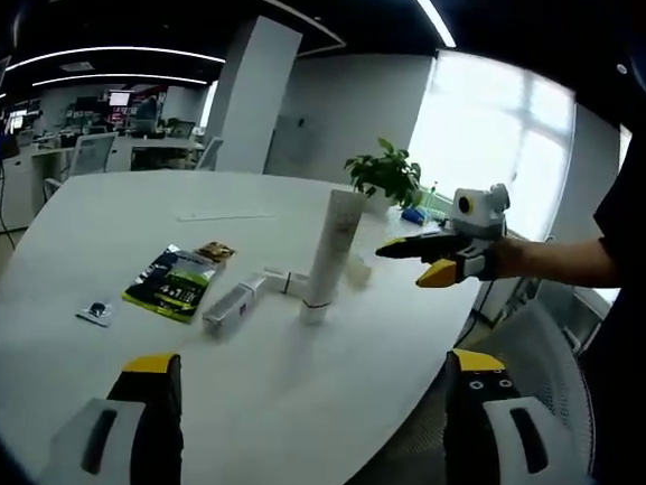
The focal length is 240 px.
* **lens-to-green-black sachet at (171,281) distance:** 296 millimeters
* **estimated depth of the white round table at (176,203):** 576 millimeters
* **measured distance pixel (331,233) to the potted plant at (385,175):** 850 millimeters
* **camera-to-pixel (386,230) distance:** 899 millimeters
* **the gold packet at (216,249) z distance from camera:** 423 millimeters
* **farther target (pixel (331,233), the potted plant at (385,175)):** the potted plant at (385,175)
